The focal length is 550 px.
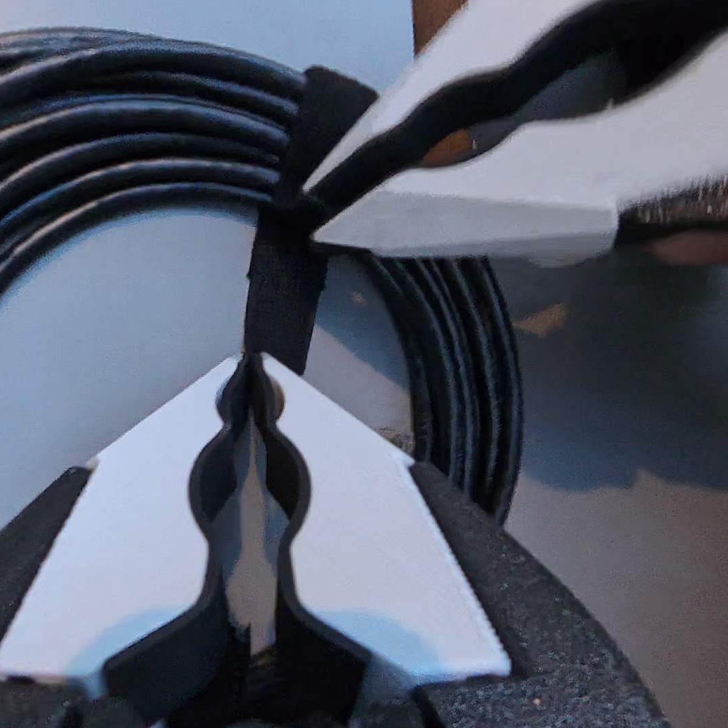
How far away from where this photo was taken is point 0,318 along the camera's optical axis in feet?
0.408

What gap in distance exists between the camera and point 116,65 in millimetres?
126

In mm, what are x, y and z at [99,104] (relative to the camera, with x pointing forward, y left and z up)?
(124, 63, 60)

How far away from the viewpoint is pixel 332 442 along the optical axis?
0.101 m

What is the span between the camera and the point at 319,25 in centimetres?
17.0

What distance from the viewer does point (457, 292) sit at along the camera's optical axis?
0.562 ft

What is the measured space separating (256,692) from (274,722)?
0.010 meters

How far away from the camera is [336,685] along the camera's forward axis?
0.226ft

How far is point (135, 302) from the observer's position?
0.141 m

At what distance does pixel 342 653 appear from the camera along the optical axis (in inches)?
2.58

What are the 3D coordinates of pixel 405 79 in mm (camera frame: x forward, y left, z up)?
(132, -7, 62)

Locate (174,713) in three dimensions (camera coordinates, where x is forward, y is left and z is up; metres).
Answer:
(0.130, 0.050, -0.093)

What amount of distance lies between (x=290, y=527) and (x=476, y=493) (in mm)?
98

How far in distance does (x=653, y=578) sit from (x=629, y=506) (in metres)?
0.031

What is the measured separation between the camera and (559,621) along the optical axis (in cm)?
7.3
